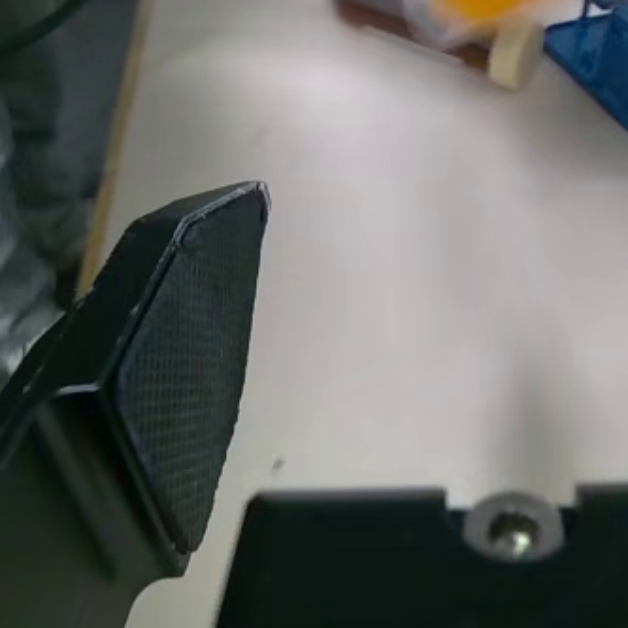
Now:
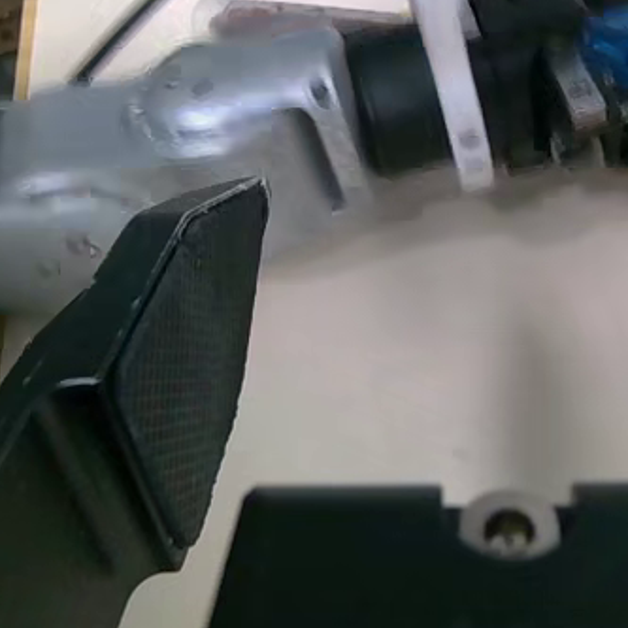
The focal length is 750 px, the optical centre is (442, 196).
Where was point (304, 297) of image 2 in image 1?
[377, 253]
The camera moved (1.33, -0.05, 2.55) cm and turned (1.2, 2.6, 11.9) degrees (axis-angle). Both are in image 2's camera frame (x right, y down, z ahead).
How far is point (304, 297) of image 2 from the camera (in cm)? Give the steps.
In image 1: (377, 253)
Lens distortion: small
Corrected for the turn = (377, 253) rotated by (-1.2, -2.6, -11.9) degrees = (358, 285)
Disparity in x = 358 − 304 = 54 px
Pixels from centre = 358 − 442 = -84 px
Depth = (focal length × move right − pixels from centre × move ahead) ÷ disparity = (750 × 1.33 − (-84) × 2.55) ÷ 54 = (997.5 − (-214.2)) ÷ 54 = 1211.7 ÷ 54 = 22.4 cm
